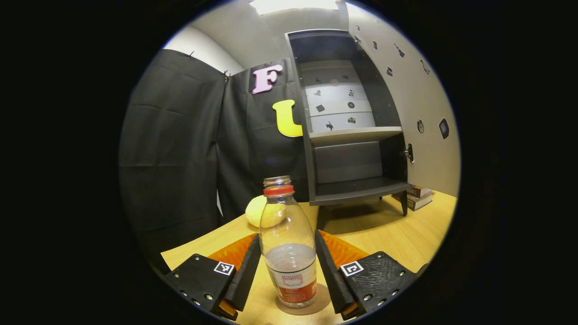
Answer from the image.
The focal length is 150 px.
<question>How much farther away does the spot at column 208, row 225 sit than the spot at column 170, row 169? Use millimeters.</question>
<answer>172</answer>
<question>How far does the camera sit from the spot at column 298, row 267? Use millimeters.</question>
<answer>103</answer>
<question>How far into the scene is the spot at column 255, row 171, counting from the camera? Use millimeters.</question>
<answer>999</answer>
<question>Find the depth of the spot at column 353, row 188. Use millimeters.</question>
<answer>476</answer>
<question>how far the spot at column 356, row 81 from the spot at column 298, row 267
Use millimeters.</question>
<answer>914</answer>
